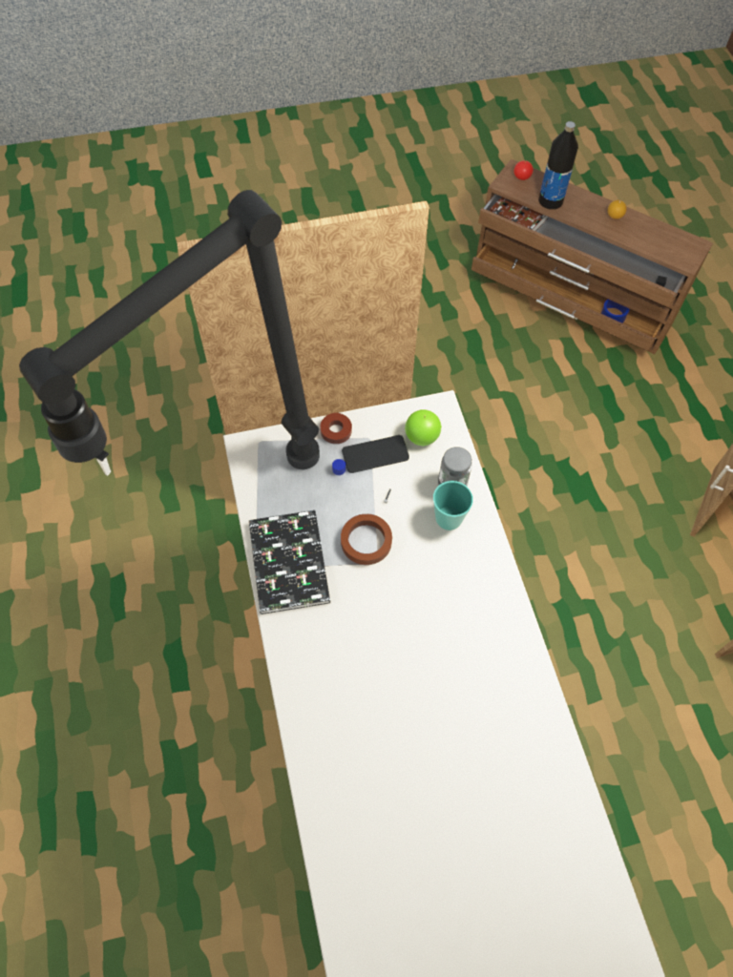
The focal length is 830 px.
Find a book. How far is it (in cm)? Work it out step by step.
Location: (288, 562)
Edge pixels: (254, 567), (323, 556)
Span in pixels = √((323 - 254)² + (567 - 556)²) = 70 px
Physical span ≈ 14.2 cm
Distance = focal length · physical span / span in pixels = 830 · 14.2 / 70 = 168.4 cm
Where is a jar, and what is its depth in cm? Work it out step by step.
Location: (455, 466)
Edge pixels: (453, 479), (459, 447)
Span in pixels = √((459 - 453)² + (479 - 447)²) = 33 px
Physical span ≈ 6.9 cm
Distance = focal length · physical span / span in pixels = 830 · 6.9 / 33 = 173.5 cm
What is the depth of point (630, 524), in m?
2.79
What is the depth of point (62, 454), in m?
1.30
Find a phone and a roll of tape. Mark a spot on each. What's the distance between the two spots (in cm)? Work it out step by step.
Phone: at (375, 453), depth ≈ 183.2 cm
Roll of tape: at (366, 521), depth ≈ 173.8 cm
Difference in the image plane ≈ 14.7 cm
Depth difference = 183.2 - 173.8 = 9.4 cm
Total distance = √(difference in the image plane² + depth difference²) = √(14.7² + 9.4²) = 17.4 cm
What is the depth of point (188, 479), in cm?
286.4
